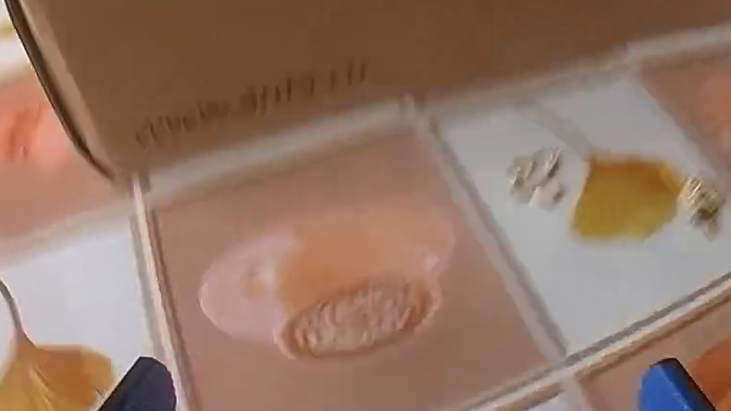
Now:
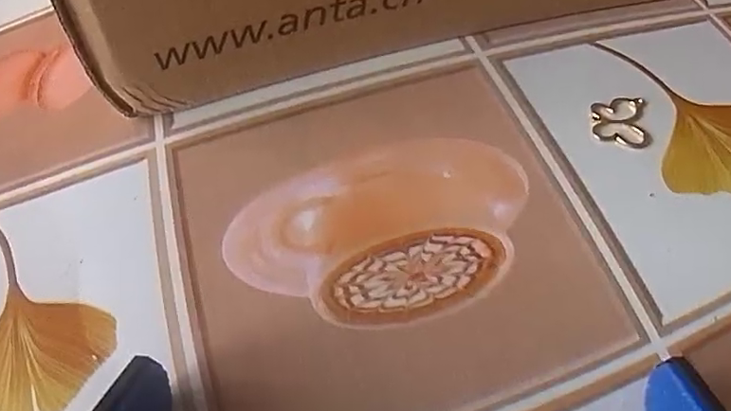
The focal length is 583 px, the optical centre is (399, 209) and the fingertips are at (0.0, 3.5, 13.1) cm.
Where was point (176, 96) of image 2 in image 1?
[151, 162]
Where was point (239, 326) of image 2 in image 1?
[217, 365]
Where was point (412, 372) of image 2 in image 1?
[360, 399]
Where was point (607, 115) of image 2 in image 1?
[527, 171]
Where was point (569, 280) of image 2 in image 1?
[488, 320]
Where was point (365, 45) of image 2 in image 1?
[315, 115]
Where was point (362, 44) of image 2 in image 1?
[312, 114]
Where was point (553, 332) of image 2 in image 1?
[474, 364]
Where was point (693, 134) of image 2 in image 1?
[603, 185]
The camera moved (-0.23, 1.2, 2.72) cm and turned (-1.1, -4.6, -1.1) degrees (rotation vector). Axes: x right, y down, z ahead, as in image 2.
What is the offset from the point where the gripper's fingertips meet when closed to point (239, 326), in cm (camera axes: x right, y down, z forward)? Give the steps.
In image 1: (217, 365)
Lens distortion: too large to triangulate
Depth ~ 12.0 cm
Right of the camera = (x - centre x) * depth / focal length = (239 - 399) * 12.0 / 583 = -3.3 cm
Down from the camera = (y - centre y) * depth / focal length = (326 - 209) * 12.0 / 583 = 2.4 cm
From the fingertips = (right, down, depth) - fingertips = (-3.3, 2.4, 12.0) - (0.0, 3.5, 13.1) = (-3.3, -1.1, -1.1) cm
Between the fingers? maybe
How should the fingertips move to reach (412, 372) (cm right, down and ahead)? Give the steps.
In image 1: (360, 399)
Lens distortion: too large to triangulate
Depth ~ 11.5 cm
Right of the camera = (x - centre x) * depth / focal length = (412 - 399) * 11.5 / 583 = 0.3 cm
Down from the camera = (y - centre y) * depth / focal length = (372 - 209) * 11.5 / 583 = 3.2 cm
From the fingertips = (right, down, depth) - fingertips = (0.3, 3.2, 11.5) - (0.0, 3.5, 13.1) = (0.3, -0.3, -1.6) cm
Between the fingers? yes
